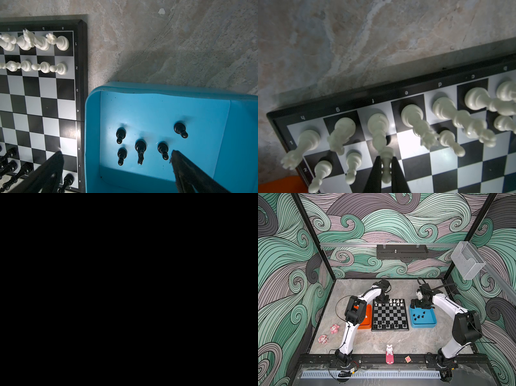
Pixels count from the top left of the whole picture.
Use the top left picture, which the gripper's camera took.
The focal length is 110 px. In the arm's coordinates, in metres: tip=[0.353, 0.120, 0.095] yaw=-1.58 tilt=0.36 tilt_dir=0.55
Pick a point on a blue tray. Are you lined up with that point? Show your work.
Blue tray: pixel (242, 133)
Where the gripper would land: (125, 119)
Error right in the image ≈ 0.140 m
Error up in the image ≈ 0.002 m
Image right, in the arm's axes = (cos(yaw), sin(yaw)) = (cos(-1.58), sin(-1.58)) = (-0.009, -1.000)
Image up, in the arm's axes = (-sin(yaw), cos(yaw)) = (1.000, -0.009)
Move = error right × image right + error up × image up = 0.140 × (-0.009, -1.000) + 0.002 × (1.000, -0.009) = (0.001, -0.140) m
New position = tip + move = (0.353, 0.120) + (0.001, -0.140) = (0.354, -0.020) m
Distance to move = √(0.001² + (-0.140)²) = 0.140 m
Lined up (within 0.02 m)? 0.140 ≥ 0.02, so no
